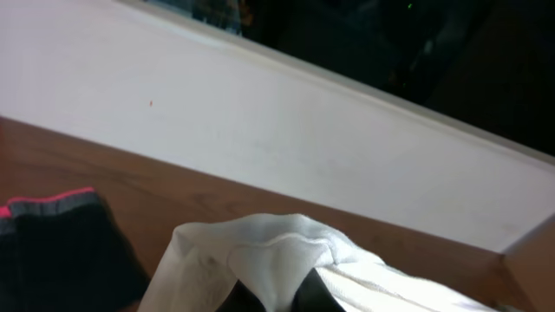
Seen from the camera, pixel (160,212) lies at a depth of 65.1 cm.
Seen from the camera, pixel (465,68) lies at a depth of 80.7 cm.
Seen from the camera, pixel (399,265) lies at a depth of 79.2 cm.
Seen from the camera, pixel (437,246) lies at a depth of 92.3 cm.
Seen from the camera, pixel (245,27) lies at a depth of 71.5 cm.
